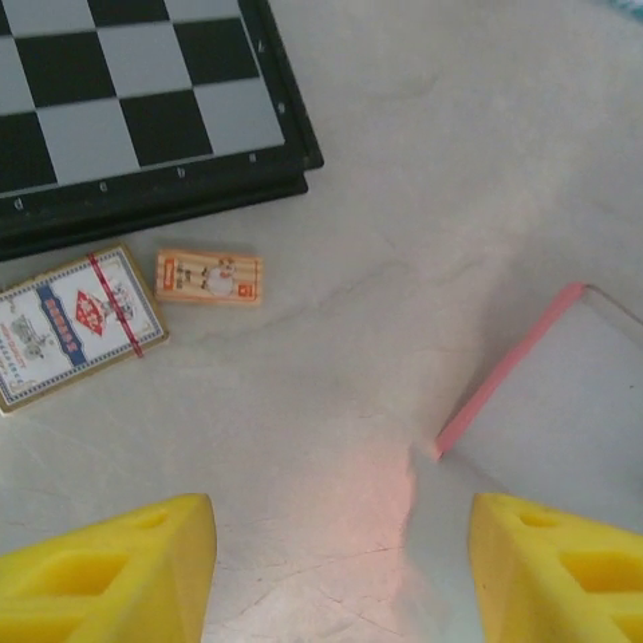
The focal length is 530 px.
Input: Along the camera's axes (x right, y down, z forward), how many cm is the card pack from the gripper's fingertips in x, in y, and in z? Make each value positive if it lies on that axis's positive side of the fingertips.
Output: (-14.4, -3.4, 17.5)
